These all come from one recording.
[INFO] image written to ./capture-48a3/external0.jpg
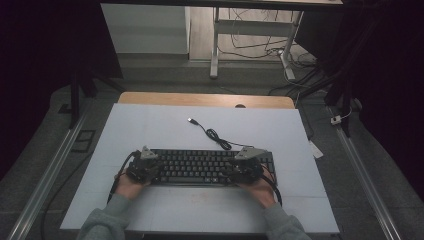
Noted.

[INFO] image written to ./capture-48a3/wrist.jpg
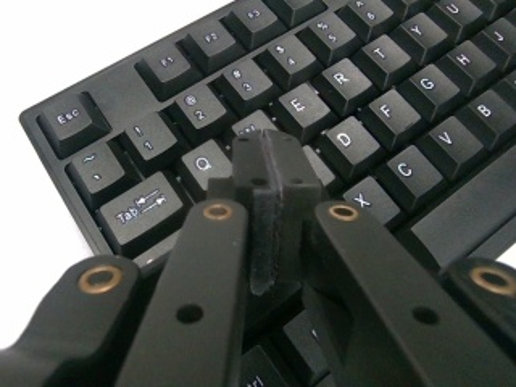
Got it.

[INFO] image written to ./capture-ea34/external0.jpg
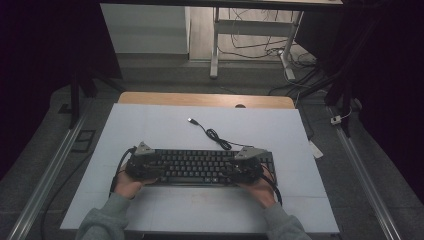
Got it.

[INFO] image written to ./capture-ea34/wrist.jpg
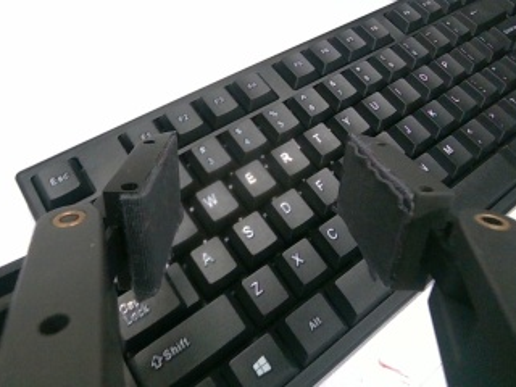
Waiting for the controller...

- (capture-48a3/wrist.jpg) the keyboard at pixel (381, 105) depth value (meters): 0.12
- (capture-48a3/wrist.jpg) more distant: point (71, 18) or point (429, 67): point (71, 18)
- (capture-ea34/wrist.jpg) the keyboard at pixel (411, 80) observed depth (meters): 0.19
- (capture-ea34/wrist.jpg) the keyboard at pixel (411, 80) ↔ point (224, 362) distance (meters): 0.16
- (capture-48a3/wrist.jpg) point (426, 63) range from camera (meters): 0.13
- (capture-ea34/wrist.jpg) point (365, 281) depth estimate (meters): 0.13
